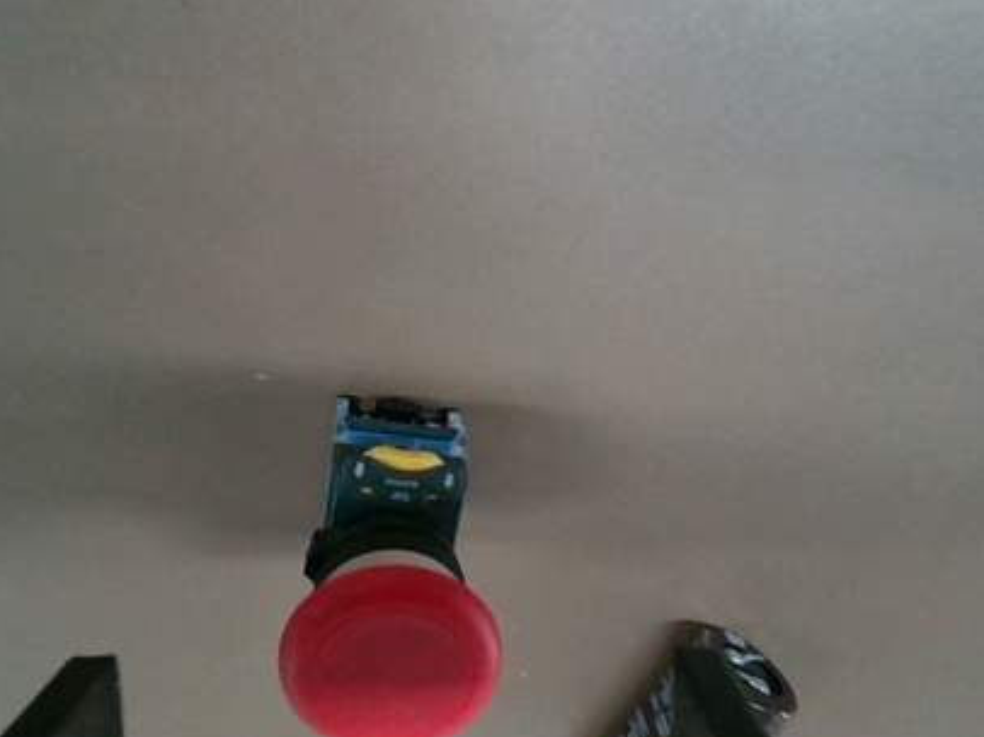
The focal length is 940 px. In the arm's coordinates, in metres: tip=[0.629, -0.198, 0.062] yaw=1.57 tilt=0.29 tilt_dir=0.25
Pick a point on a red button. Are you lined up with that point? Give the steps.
Red button: at (386, 658)
Spot straight below the gripper: (401, 673)
Offset right in the picture ≈ -0.002 m
Offset up in the picture ≈ 0.010 m
Picture right, in the arm's axes = (cos(yaw), sin(yaw)) = (cos(1.57), sin(1.57)) = (0.001, 1.000)
Picture up, in the arm's axes = (-sin(yaw), cos(yaw)) = (-1.000, 0.001)
Move = offset right × picture right + offset up × picture up = -0.002 × (0.001, 1.000) + 0.010 × (-1.000, 0.001) = (-0.010, -0.002) m
Goal = tip + move = (0.629, -0.198) + (-0.010, -0.002) = (0.619, -0.200) m
Distance to move = √((-0.010)² + (-0.002)²) = 0.010 m
Lined up (within 0.02 m)? 0.010 < 0.02, so yes
